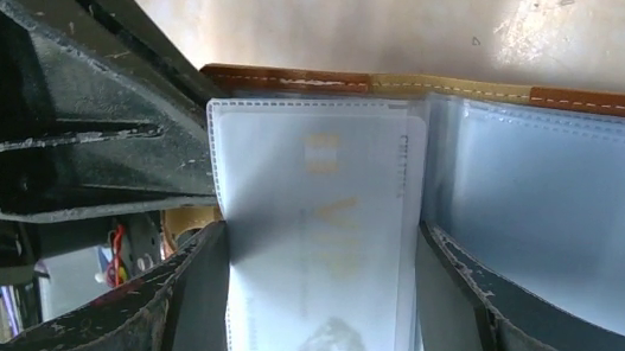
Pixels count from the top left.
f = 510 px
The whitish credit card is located 1.0 centimetres from the end effector's fingertips.
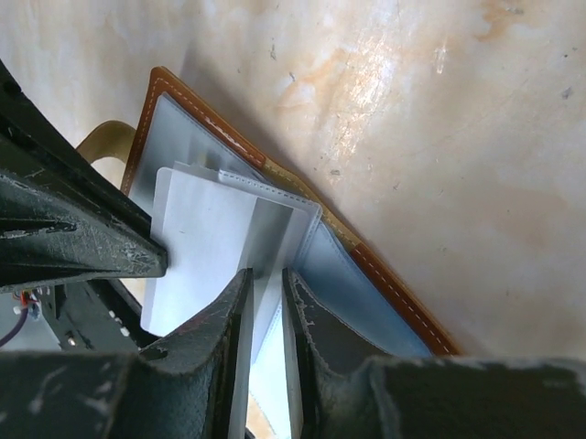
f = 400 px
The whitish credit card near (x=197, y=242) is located 2.9 centimetres from the end effector's fingertips.
